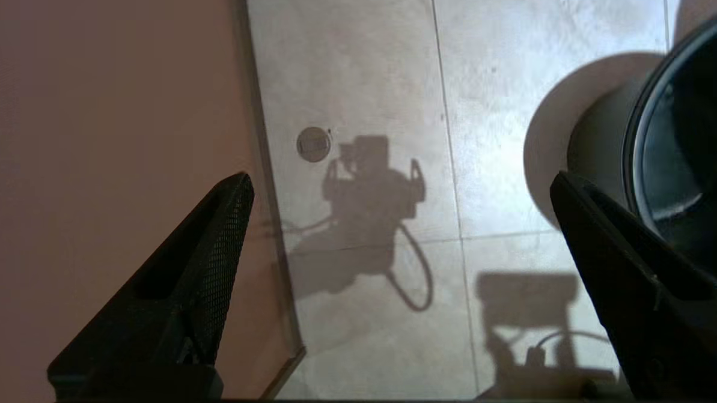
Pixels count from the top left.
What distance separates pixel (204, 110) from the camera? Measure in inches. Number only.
20.3
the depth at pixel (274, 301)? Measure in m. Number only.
0.657
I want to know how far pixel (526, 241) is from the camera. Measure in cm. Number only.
60.6
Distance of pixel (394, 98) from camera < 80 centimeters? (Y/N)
Y
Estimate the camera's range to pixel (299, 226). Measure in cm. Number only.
68.3
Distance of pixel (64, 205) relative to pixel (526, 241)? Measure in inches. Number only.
22.6
